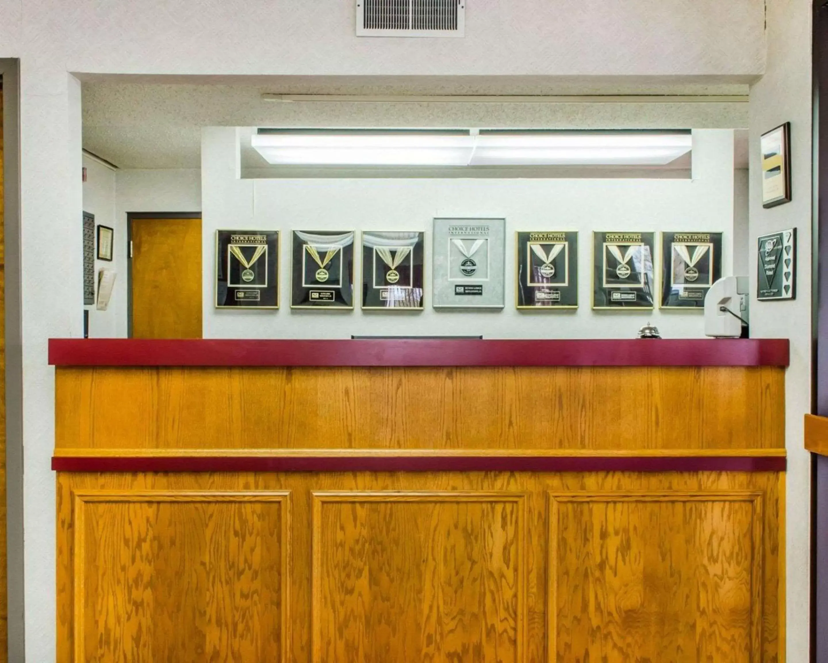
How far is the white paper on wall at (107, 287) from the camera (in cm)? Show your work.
Edge pixels: (107, 269), (103, 310)
Actual size: about 38.7 cm
Size in the image = sqrt((107 - 103)^2 + (310 - 269)^2) = 41 px
Focal length: about 520 px
Distance from the camera = focal length * actual size / size in the image = 520 * 38.7 / 41 = 490.8 cm
